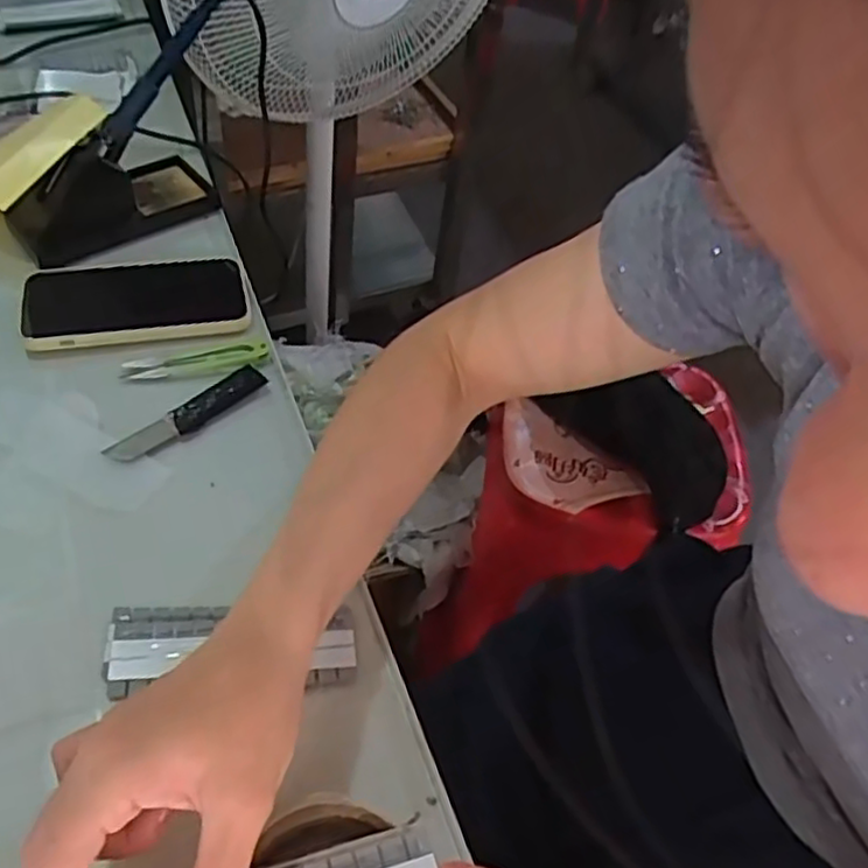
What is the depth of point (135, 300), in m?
0.560
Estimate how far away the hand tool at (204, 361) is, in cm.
54.6
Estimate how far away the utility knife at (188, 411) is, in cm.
51.0
